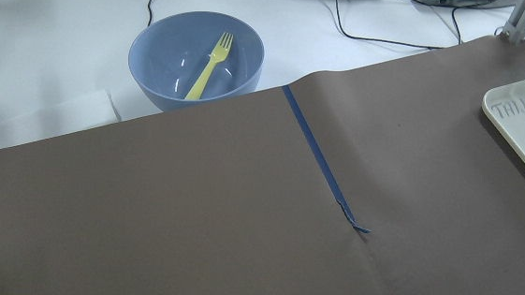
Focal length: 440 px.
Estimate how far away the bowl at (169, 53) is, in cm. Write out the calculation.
Actual size ≈ 19.2 cm
Edge pixels: (131, 71), (261, 43)
Size in pixels = √((261 - 131)² + (71 - 43)²) = 133 px
Depth = focal length × actual size / size in pixels = 440 × 19.2 / 133 = 63.5 cm
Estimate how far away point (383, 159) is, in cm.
53.7
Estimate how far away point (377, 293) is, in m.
0.442
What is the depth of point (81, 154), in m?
0.517
